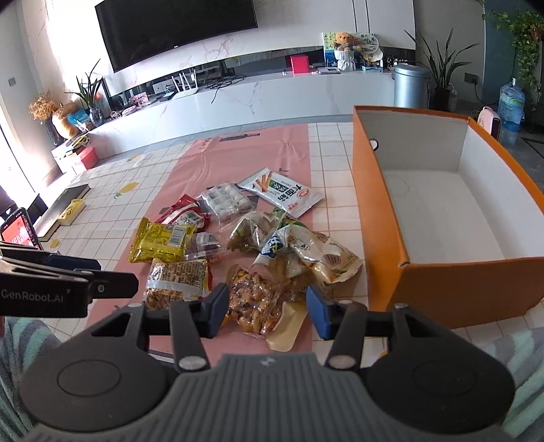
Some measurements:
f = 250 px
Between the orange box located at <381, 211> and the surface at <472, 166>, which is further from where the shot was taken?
The surface at <472, 166>.
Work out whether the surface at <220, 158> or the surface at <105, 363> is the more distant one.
The surface at <220, 158>.
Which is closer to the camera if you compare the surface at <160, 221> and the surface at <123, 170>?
The surface at <160, 221>.
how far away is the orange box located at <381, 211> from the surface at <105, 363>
213 mm.
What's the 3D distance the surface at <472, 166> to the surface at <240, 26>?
1684 mm.
